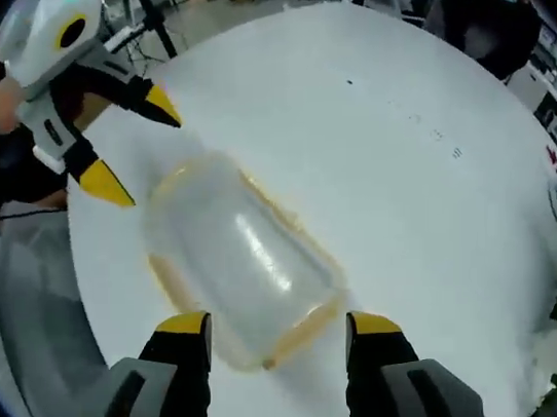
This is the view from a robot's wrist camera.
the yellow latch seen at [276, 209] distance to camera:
24 cm.
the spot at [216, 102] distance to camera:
34 cm.
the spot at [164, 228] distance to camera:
25 cm.
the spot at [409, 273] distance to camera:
19 cm.
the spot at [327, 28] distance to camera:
44 cm.
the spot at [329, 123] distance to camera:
28 cm.
